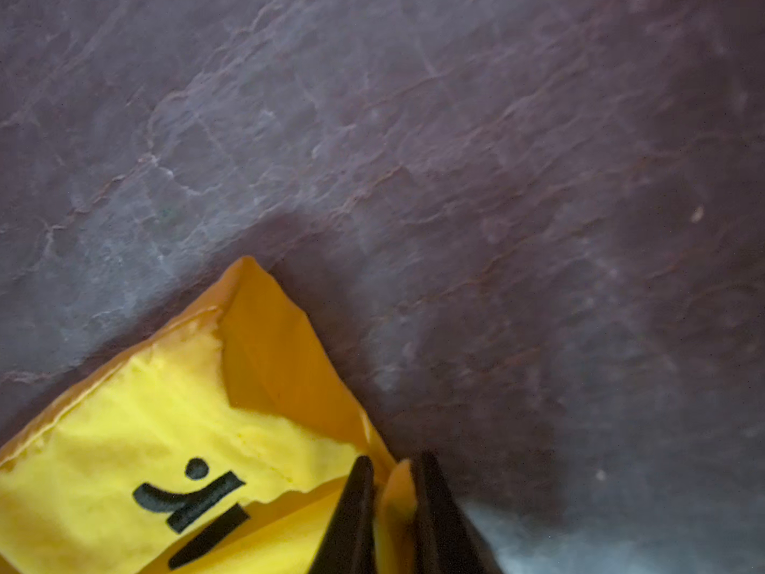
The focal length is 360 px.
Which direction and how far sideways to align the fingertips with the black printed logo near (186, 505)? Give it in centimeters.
Close to 5.7 cm left.
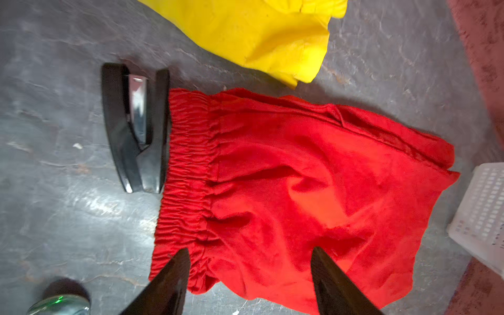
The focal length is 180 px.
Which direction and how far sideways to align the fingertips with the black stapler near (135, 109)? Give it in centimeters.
Close to 9.4 cm left.
